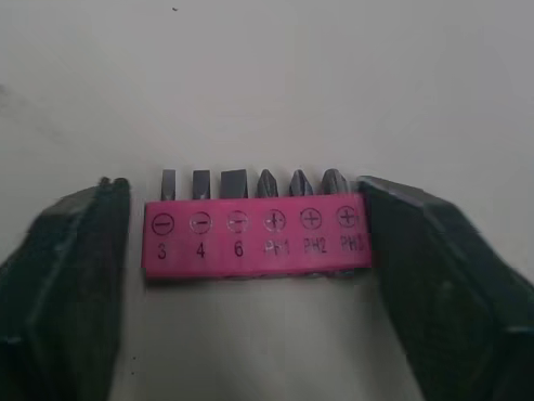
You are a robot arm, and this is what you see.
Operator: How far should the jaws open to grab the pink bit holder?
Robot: 0.016 metres.
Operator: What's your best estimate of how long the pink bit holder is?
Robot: 0.047 metres.
